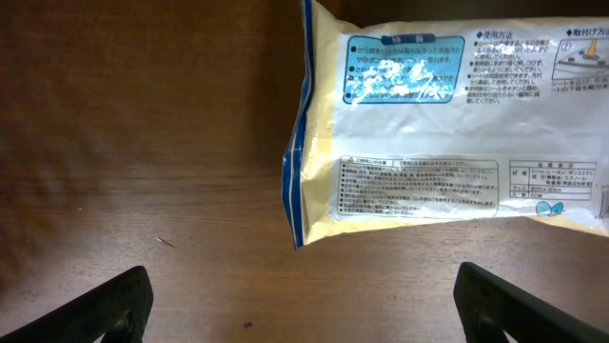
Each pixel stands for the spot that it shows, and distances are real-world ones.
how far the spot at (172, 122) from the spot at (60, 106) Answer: Straight line: 2.9 in.
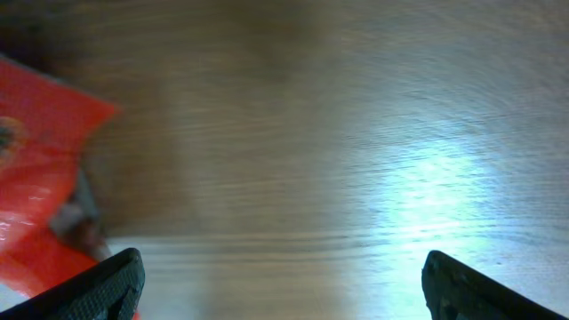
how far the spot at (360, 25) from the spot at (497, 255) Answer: Straight line: 7.0 in.
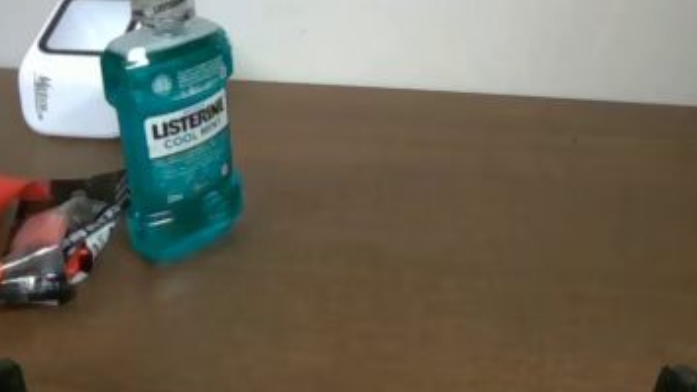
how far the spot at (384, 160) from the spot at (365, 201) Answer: Straight line: 2.5 in.
